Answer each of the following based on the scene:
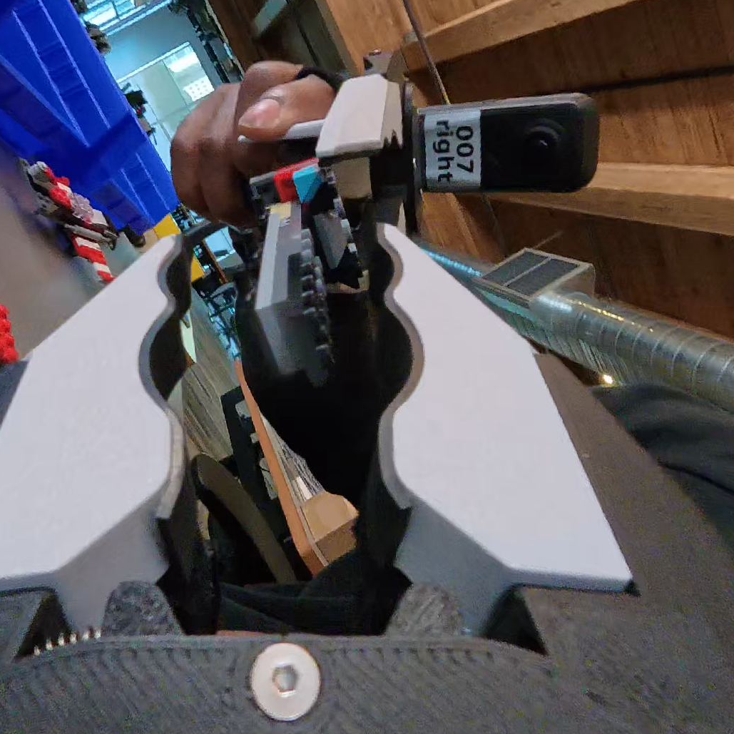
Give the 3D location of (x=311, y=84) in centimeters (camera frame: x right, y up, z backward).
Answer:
(-2.5, 11.7, -22.1)

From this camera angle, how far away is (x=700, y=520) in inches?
3.05

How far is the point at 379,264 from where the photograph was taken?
12.5 cm

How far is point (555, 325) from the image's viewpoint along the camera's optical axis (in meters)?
3.705

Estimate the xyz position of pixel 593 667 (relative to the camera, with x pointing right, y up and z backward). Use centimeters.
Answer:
(2.0, -2.7, -6.3)

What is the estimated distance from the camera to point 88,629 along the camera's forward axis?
0.220ft

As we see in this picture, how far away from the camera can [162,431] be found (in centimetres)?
7.7

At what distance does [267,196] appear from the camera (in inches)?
6.58

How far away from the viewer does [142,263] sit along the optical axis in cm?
10.9

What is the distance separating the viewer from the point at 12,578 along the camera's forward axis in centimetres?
6.1

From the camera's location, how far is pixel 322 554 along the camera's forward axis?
140.5 cm
